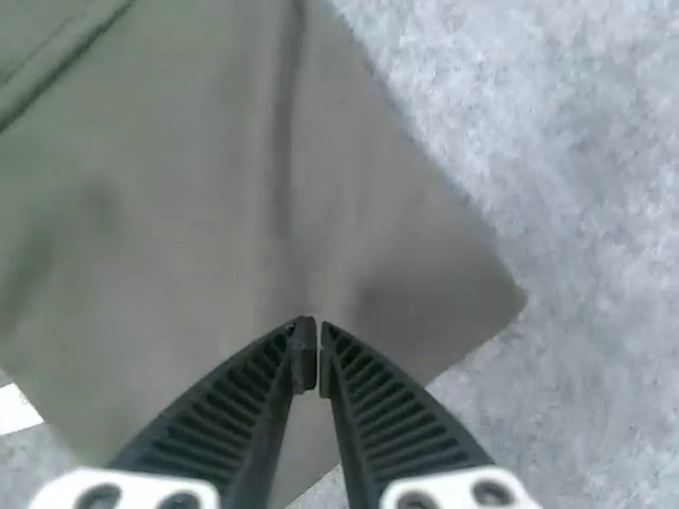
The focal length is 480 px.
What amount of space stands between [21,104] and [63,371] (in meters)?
0.09

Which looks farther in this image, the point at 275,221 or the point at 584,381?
the point at 584,381

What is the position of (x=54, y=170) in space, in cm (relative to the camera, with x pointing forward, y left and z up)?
(16.0, 9.9, 2.8)

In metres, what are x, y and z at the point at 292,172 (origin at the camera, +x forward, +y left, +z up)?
(0.169, 0.021, 0.029)

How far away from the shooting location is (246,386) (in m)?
0.10

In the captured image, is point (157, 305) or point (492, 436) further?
point (492, 436)

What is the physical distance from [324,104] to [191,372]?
109 millimetres

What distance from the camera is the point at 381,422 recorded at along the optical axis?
9.3 centimetres

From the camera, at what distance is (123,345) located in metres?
0.17

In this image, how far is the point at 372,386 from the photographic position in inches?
4.16

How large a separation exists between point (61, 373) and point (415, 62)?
0.17 m

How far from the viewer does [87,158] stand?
0.16 m

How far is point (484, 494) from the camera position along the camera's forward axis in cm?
7.5

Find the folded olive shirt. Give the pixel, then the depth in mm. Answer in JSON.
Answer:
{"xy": [213, 180], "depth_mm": 167}

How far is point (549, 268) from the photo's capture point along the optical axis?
0.616 feet

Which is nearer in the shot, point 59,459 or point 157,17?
point 157,17

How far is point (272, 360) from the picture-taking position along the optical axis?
11.6cm

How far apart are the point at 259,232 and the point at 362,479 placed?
0.11 meters
